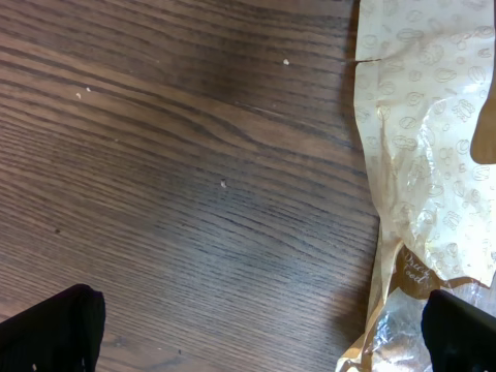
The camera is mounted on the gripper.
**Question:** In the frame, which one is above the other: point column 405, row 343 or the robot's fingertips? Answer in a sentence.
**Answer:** In the frame, the robot's fingertips are above point column 405, row 343.

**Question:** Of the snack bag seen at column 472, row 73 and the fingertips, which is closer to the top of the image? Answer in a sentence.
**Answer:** The snack bag seen at column 472, row 73 is closer to the top edge than the fingertips.

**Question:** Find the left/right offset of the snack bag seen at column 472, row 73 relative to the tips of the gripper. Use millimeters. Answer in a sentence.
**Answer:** Lining my fingers up with the snack bag seen at column 472, row 73 takes a sideways move of 72 millimeters right.

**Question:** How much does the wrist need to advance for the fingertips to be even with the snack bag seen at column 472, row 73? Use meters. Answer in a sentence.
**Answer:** The axial distance from the jaws to the snack bag seen at column 472, row 73 is 0.046 meters.

